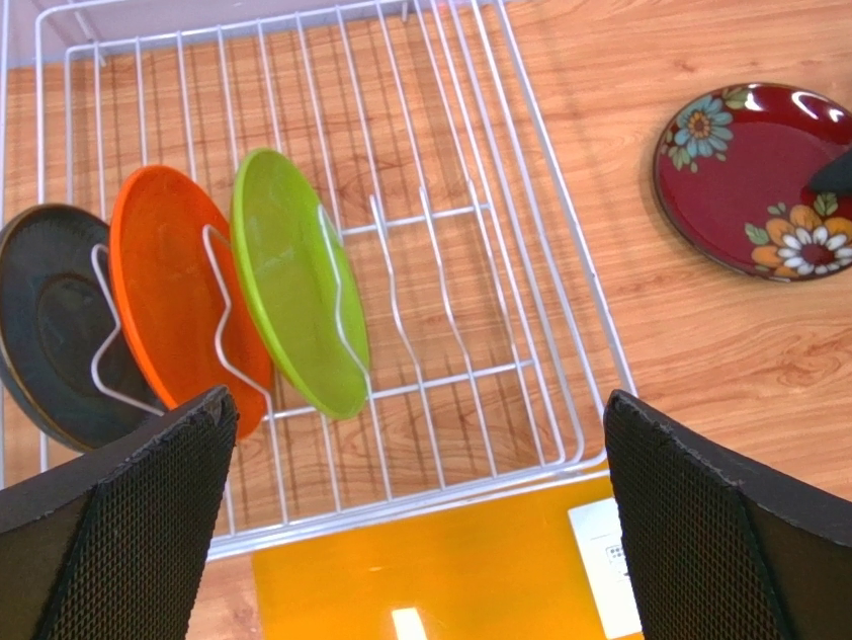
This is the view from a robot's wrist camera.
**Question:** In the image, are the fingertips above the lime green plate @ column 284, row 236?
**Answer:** no

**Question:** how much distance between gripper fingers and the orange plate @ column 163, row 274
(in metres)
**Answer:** about 0.213 meters

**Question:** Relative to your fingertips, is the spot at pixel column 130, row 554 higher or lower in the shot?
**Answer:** lower

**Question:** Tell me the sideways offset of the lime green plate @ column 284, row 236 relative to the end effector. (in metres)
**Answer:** left: 0.071 meters

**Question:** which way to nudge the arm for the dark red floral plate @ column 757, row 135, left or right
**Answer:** right

